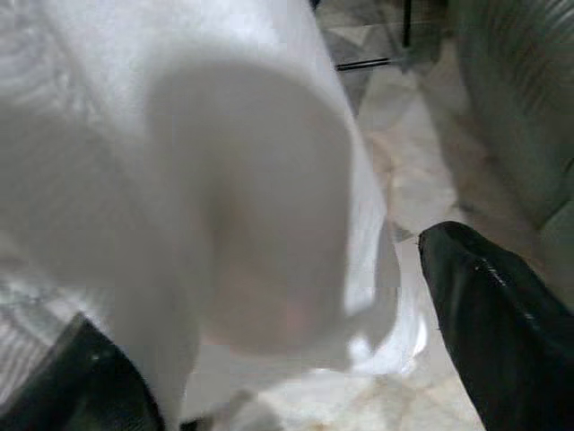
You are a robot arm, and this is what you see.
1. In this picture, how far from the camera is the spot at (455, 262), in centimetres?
7.9 cm
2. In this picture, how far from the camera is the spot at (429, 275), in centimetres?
9.4 cm
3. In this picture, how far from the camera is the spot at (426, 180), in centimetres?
82.2 cm
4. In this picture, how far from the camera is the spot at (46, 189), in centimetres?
7.5 cm
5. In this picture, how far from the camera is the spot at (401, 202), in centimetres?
81.1 cm
